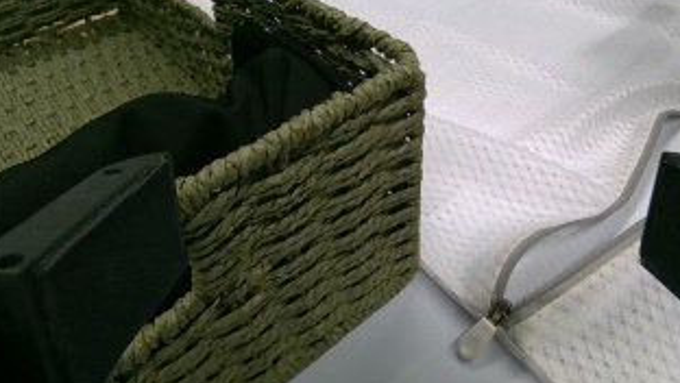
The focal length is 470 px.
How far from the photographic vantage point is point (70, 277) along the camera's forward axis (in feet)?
0.211

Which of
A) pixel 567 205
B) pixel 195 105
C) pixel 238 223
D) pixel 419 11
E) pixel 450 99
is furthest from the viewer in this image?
pixel 419 11

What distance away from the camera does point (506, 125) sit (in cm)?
29.7

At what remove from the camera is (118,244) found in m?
0.074

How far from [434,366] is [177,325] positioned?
112 mm

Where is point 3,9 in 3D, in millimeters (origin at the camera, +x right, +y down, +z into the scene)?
(-255, -139, 374)

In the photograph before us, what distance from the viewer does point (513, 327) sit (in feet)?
0.679

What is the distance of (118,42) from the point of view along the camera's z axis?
39.3 cm

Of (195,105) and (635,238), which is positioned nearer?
(195,105)

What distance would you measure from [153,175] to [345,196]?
8.0 cm

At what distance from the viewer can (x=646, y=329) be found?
20.0 centimetres

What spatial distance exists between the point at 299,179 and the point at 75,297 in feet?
0.252

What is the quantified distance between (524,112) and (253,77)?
20.2 cm

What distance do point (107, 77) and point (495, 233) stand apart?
29.9cm

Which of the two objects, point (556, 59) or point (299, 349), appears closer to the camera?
point (299, 349)

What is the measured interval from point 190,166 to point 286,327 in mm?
69

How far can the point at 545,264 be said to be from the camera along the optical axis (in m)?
0.225

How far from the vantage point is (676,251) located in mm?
81

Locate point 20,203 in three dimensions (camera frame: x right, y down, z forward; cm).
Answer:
(-9.2, 0.3, 14.4)

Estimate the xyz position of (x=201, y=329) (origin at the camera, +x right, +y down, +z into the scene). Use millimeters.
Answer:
(-43, 43, 154)

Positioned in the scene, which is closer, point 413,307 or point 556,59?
point 413,307

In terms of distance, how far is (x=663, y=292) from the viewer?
0.210m

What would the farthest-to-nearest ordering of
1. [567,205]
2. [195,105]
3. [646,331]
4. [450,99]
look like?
[450,99] > [567,205] > [646,331] > [195,105]
